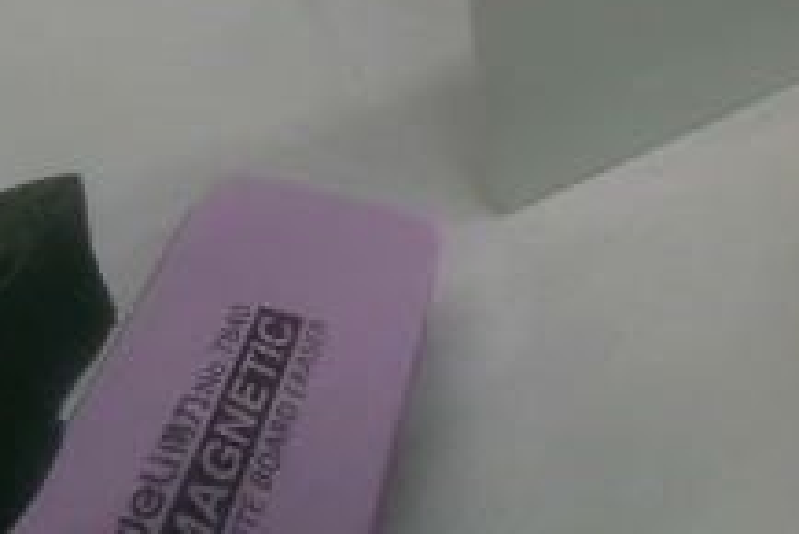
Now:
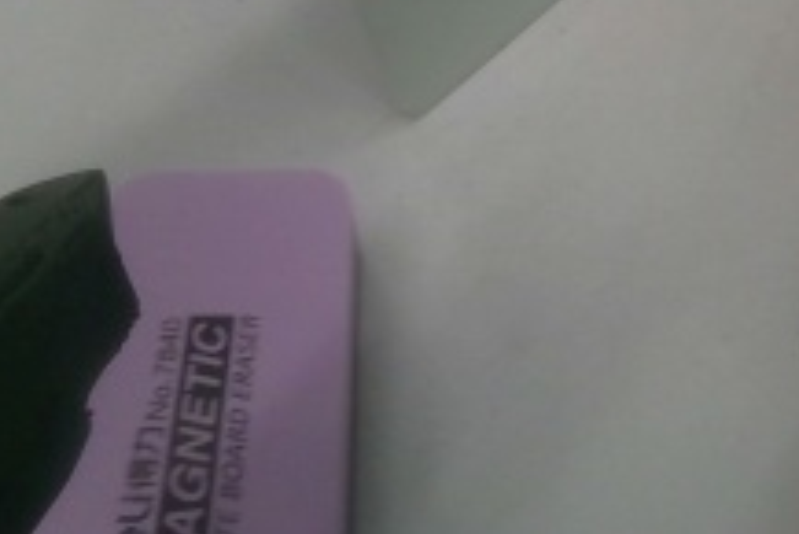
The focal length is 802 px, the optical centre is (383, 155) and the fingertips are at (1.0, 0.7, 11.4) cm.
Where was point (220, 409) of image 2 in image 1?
[270, 399]
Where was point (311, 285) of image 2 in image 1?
[385, 311]
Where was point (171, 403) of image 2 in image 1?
[222, 380]
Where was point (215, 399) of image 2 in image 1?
[267, 389]
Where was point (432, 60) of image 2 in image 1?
[534, 161]
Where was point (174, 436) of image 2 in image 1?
[218, 412]
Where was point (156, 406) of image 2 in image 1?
[206, 380]
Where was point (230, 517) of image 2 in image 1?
[255, 505]
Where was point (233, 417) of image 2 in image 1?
[281, 411]
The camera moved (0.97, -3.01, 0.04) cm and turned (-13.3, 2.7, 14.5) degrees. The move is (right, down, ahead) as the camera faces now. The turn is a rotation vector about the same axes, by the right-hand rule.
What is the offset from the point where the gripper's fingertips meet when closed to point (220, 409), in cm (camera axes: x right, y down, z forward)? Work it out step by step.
Same point in image 1: (270, 399)
Lens distortion: small
Corrected for the turn = (270, 399) rotated by (13.3, -2.7, -14.5) degrees = (277, 233)
Shift in y = 233 - 409 = -176 px
Pixels from centre = 233 - 155 = 78 px
Depth = (focal length · move down - pixels from centre · move ahead) / shift = (802 · (-3.01) - 78 · 0.04) / (-176) = (-2414.02 - 3.12) / (-176) = -2417.14 / (-176) = 13.7 cm
Right of the camera = (x - centre x) · depth / focal length = (220 - 383) · 13.7 / 802 = -2.8 cm
Down from the camera = (y - centre y) · depth / focal length = (409 - 155) · 13.7 / 802 = 4.3 cm
Offset = (right, down, depth) - fingertips = (-2.8, 4.3, 13.7) - (1.0, 0.7, 11.4) = (-3.8, 3.6, 2.3) cm
Would closing now pinch that exact spot? no
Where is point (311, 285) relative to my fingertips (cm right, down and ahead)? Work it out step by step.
Same point in image 1: (385, 311)
Lens distortion: small
Corrected for the turn = (385, 311) rotated by (13.3, -2.7, -14.5) degrees = (363, 124)
Shift in y = 124 - 285 = -161 px
Pixels from centre = 124 - 155 = -31 px
Depth = (focal length · move down - pixels from centre · move ahead) / shift = (802 · (-3.01) - (-31) · 0.04) / (-161) = (-2414.02 - (-1.24)) / (-161) = -2412.78 / (-161) = 15.0 cm
Right of the camera = (x - centre x) · depth / focal length = (311 - 383) · 15.0 / 802 = -1.3 cm
Down from the camera = (y - centre y) · depth / focal length = (285 - 155) · 15.0 / 802 = 2.4 cm
Offset = (right, down, depth) - fingertips = (-1.3, 2.4, 15.0) - (1.0, 0.7, 11.4) = (-2.3, 1.7, 3.6) cm
Would closing now pinch that exact spot? no
